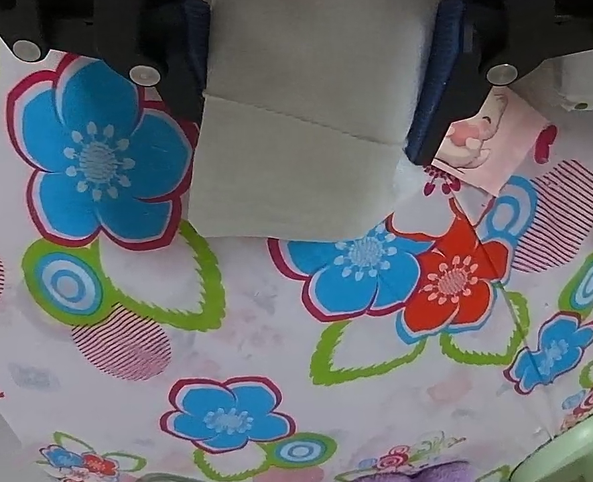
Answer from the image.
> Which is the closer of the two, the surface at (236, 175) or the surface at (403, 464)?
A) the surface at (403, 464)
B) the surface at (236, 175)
B)
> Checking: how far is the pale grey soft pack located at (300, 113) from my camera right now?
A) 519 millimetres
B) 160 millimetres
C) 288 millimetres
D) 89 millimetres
D)
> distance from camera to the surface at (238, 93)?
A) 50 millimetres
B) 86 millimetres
B)
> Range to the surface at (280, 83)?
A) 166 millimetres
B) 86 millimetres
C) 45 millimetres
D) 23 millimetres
B)
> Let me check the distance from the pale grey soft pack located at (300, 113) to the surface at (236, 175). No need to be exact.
20 millimetres
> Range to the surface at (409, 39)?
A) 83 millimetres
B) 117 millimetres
A)
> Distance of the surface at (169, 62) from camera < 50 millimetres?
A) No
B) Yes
A)
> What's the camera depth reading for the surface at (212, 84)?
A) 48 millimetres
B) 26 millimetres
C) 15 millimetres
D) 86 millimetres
D)
